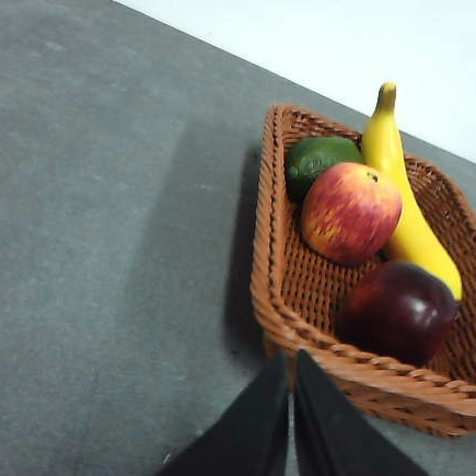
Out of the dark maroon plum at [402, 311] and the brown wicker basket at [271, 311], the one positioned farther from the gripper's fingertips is the dark maroon plum.
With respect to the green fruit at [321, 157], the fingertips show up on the left side of the frame.
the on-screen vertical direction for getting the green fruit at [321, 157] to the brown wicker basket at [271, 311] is down
